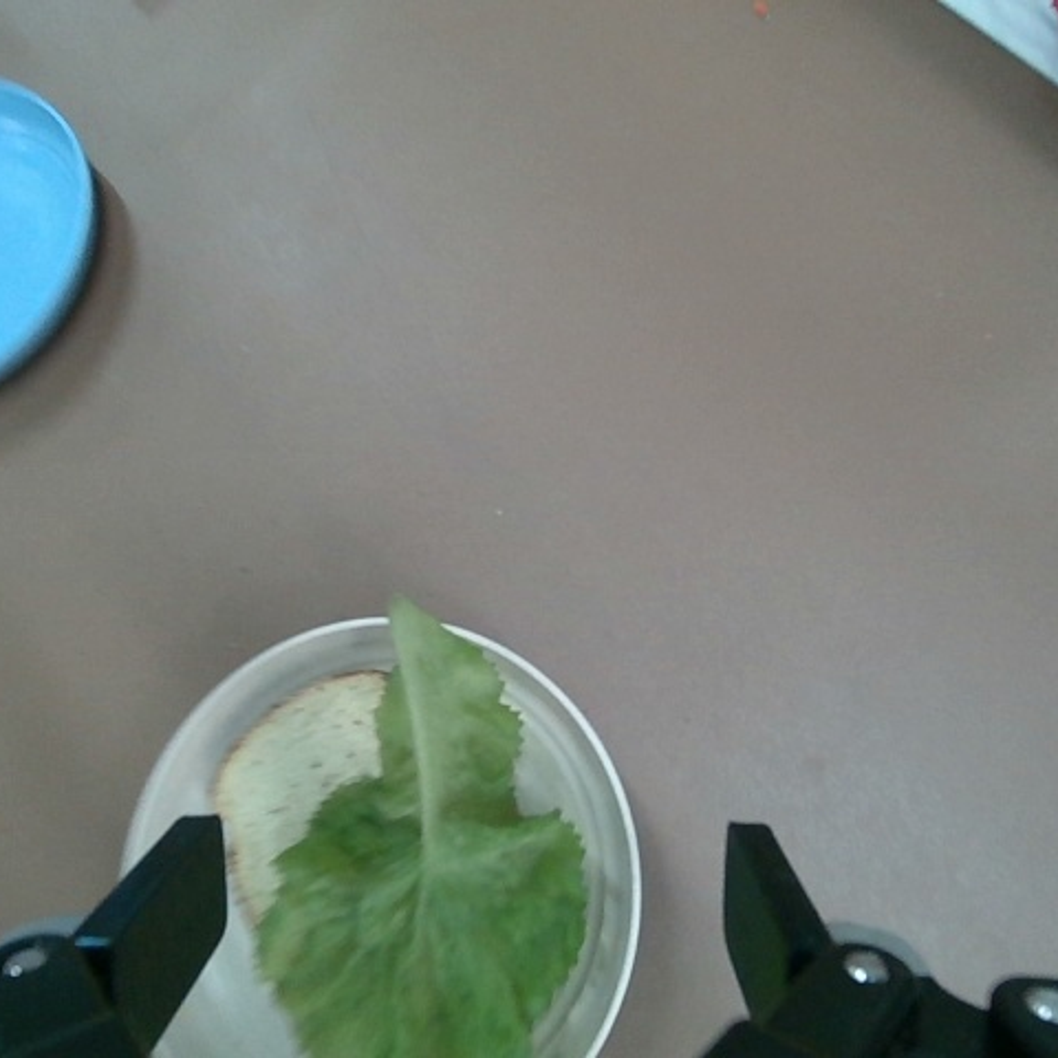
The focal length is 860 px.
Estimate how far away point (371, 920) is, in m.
0.31
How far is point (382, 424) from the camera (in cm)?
39.9
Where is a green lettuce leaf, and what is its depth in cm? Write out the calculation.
Pixel: (424, 926)
Endpoints: (318, 810), (585, 932)
Apparent size = √((585 − 318)² + (932 − 810)²) = 294 px
Physical size ≈ 11.2 cm
Distance from the camera = focal length × physical size / apparent size = 860 × 11.2 / 294 = 32.8 cm
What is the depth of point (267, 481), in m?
0.40
